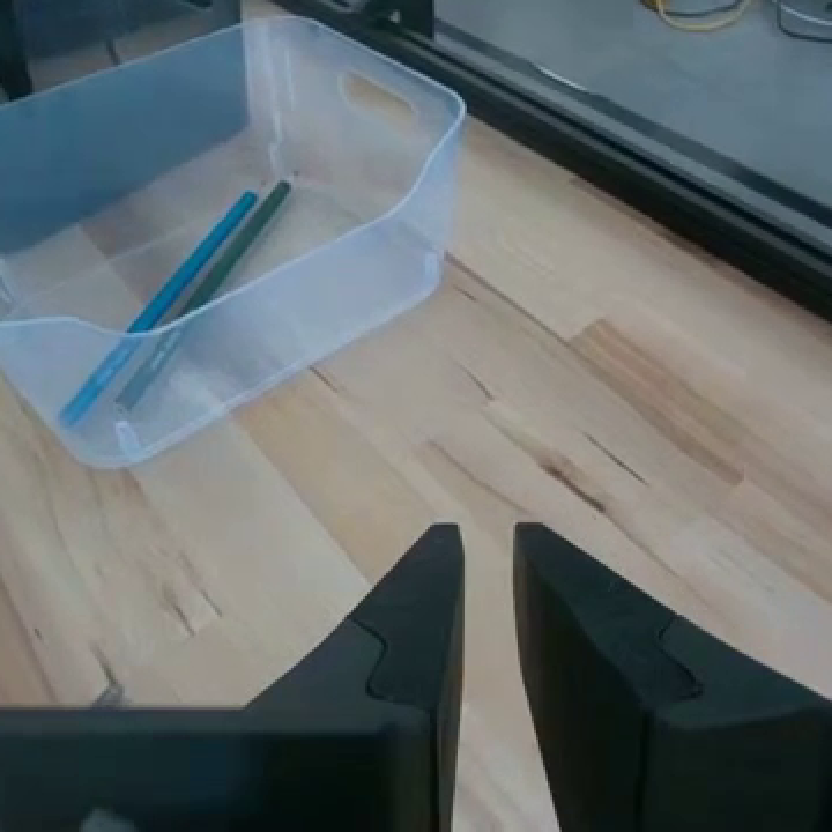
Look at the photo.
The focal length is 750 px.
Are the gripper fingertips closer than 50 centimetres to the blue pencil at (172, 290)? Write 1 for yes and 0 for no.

1

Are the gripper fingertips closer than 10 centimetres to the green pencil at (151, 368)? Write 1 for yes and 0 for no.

0

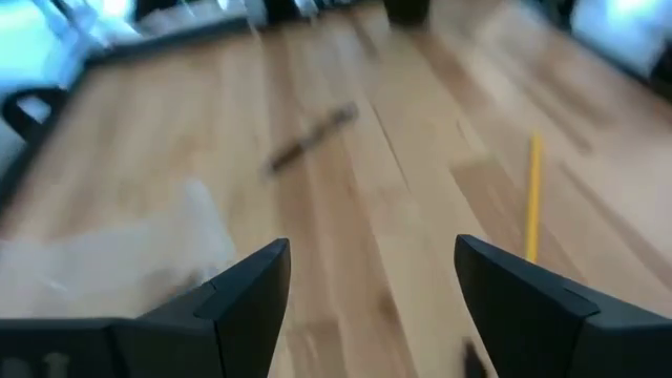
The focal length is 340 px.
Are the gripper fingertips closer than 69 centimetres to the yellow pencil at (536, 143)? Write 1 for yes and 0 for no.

1

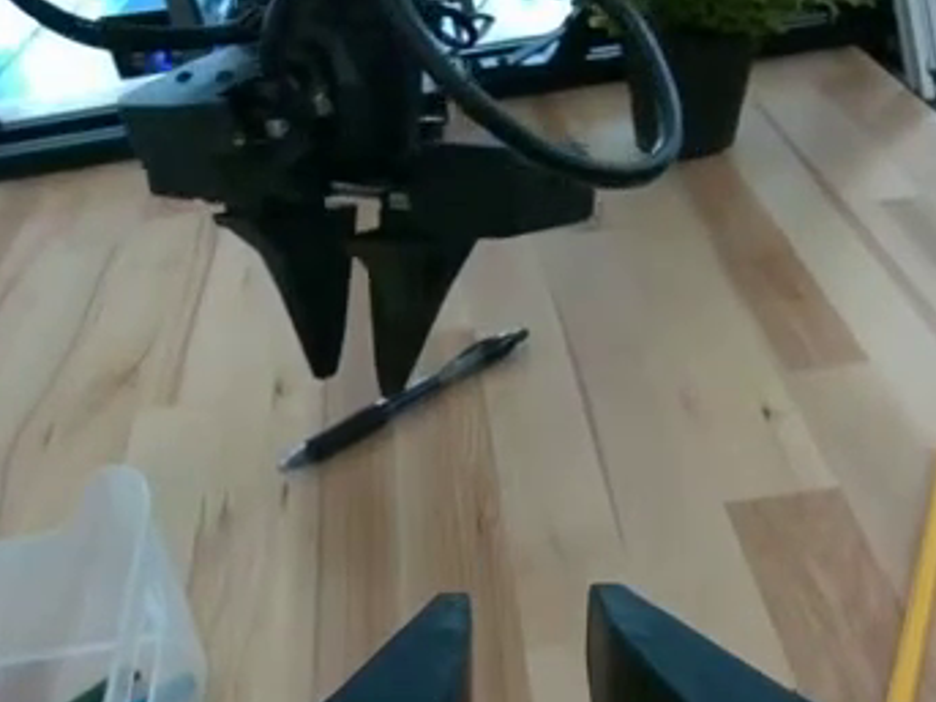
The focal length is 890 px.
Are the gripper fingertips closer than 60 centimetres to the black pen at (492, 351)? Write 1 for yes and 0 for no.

1

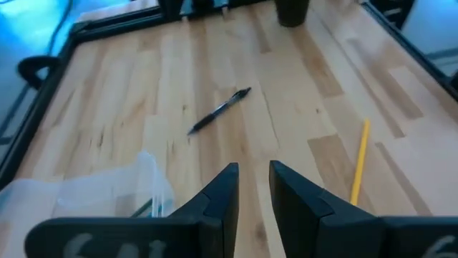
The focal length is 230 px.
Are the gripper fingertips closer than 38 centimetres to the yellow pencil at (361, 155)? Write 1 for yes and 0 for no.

1

